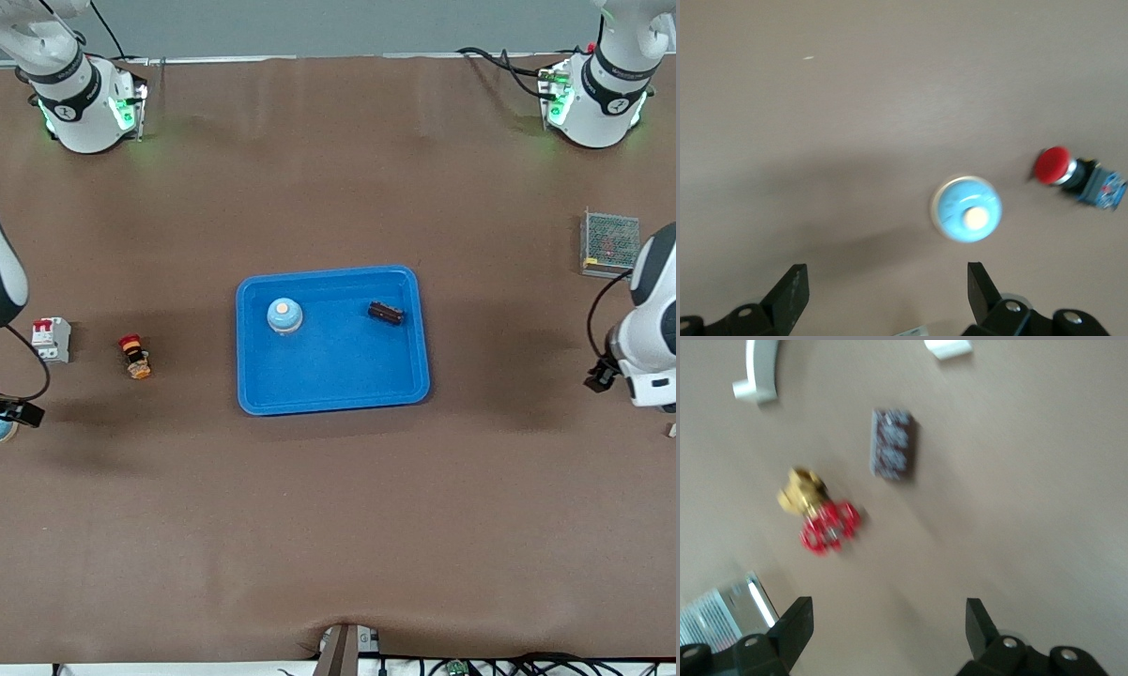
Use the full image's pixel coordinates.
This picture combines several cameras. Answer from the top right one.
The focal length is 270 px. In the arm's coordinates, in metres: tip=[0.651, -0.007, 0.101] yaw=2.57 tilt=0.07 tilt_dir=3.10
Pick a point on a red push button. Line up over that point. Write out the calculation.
Red push button: at (1075, 173)
Going straight down, the gripper lands at: (887, 220)
Error right in the image ≈ 0.176 m
Error up in the image ≈ 0.046 m
Image right, in the arm's axes = (cos(yaw), sin(yaw)) = (cos(2.57), sin(2.57)) = (-0.841, 0.541)
Image up, in the arm's axes = (-sin(yaw), cos(yaw)) = (-0.541, -0.841)
Move = error right × image right + error up × image up = 0.176 × (-0.841, 0.541) + 0.046 × (-0.541, -0.841) = (-0.173, 0.057) m
Goal = tip + move = (0.651, -0.007) + (-0.173, 0.057) = (0.478, 0.050) m
Length of the move = √((-0.173)² + 0.057²) = 0.182 m
Lined up before moving (within 0.02 m)? 0.182 ≥ 0.02, so no
